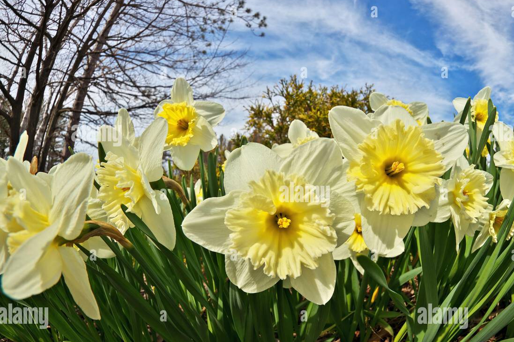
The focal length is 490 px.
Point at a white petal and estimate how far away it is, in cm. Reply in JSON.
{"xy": [71, 194], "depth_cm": 24.8}
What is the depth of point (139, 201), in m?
0.294
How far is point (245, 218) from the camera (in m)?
0.269
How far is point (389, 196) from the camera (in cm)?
27.7
